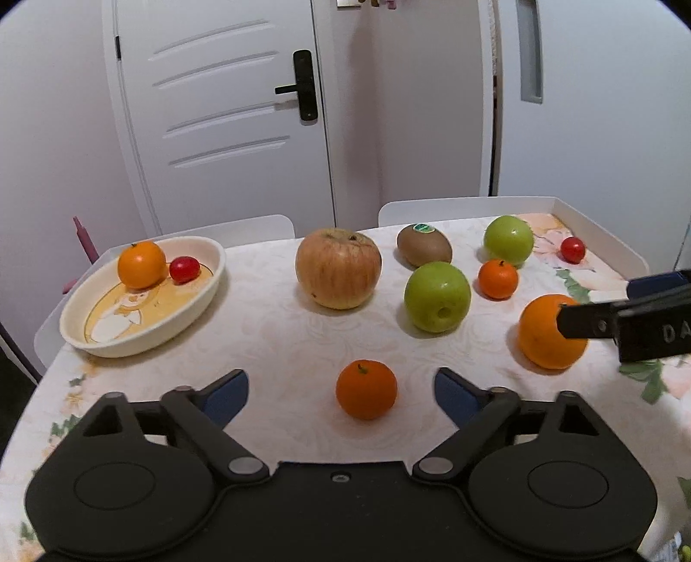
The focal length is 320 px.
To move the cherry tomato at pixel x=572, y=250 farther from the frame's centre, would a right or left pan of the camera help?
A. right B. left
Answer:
B
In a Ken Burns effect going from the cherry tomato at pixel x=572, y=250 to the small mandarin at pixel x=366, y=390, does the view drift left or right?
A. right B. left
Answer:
B
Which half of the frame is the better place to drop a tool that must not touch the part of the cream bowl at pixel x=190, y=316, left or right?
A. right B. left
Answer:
A
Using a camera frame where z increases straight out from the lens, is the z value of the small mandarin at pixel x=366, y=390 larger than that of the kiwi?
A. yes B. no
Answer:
B
